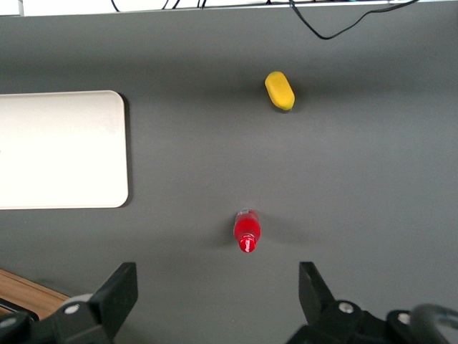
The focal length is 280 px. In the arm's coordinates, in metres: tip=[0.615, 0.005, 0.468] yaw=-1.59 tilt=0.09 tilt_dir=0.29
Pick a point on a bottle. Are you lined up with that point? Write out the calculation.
Bottle: pixel (247, 231)
Spot straight below the gripper: (235, 187)
Gap right in the picture ≈ 0.022 m
Gap up in the picture ≈ -0.064 m
Picture right, in the arm's axes = (cos(yaw), sin(yaw)) = (cos(-1.59), sin(-1.59)) = (-0.019, -1.000)
Picture up, in the arm's axes = (-sin(yaw), cos(yaw)) = (1.000, -0.019)
Move = gap right * picture right + gap up * picture up = 0.022 * (-0.019, -1.000) + (-0.064) * (1.000, -0.019) = (-0.064, -0.021) m
Target = tip + move = (0.615, 0.005) + (-0.064, -0.021) = (0.551, -0.016) m
Distance to move = sqrt((-0.064)^2 + (-0.021)^2) = 0.067 m
Lined up (within 0.02 m)? 0.067 >= 0.02, so no
